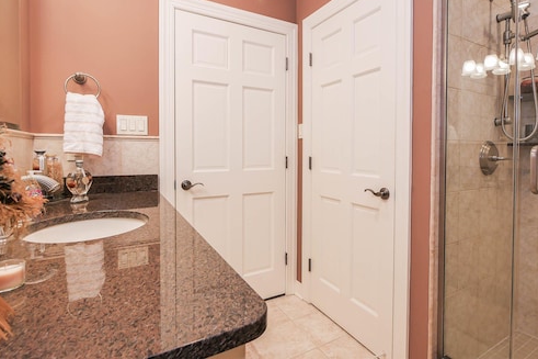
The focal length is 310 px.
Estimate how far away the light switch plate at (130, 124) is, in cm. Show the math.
Edges: (116, 124), (148, 126)
Physical size ≈ 19.5 cm
Size in the image = √((148 - 116)² + (126 - 124)²) = 32 px
Distance from the camera = focal length · physical size / size in the image = 310 · 19.5 / 32 = 188.9 cm
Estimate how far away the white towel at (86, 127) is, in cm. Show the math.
Edges: (85, 94), (82, 153)
Physical size ≈ 31.2 cm
Size in the image = √((85 - 82)² + (153 - 94)²) = 59 px
Distance from the camera = focal length · physical size / size in the image = 310 · 31.2 / 59 = 163.9 cm
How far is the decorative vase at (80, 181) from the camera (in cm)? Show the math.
Edges: (78, 159), (78, 203)
Physical size ≈ 22.0 cm
Size in the image = 203 - 159 = 44 px
Distance from the camera = focal length · physical size / size in the image = 310 · 22.0 / 44 = 155.0 cm
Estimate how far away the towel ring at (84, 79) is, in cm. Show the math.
Edges: (63, 83), (101, 88)
Physical size ≈ 21.3 cm
Size in the image = √((101 - 63)² + (88 - 83)²) = 38 px
Distance from the camera = focal length · physical size / size in the image = 310 · 21.3 / 38 = 173.8 cm
